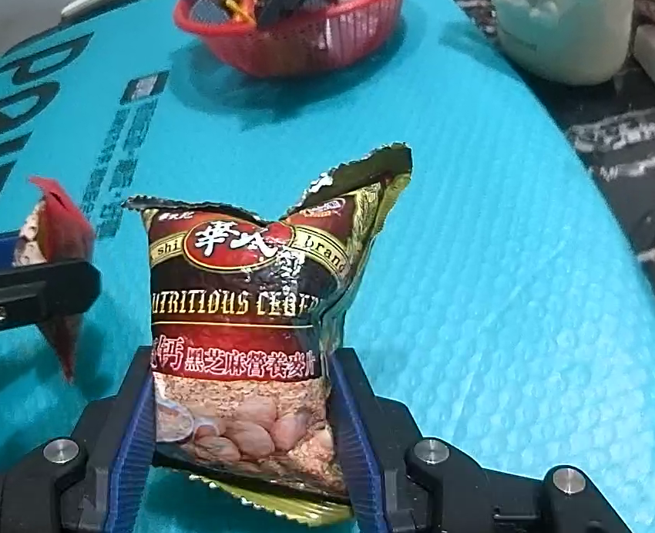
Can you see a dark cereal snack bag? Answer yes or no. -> yes
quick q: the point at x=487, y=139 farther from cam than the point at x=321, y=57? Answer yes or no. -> no
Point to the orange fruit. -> not found
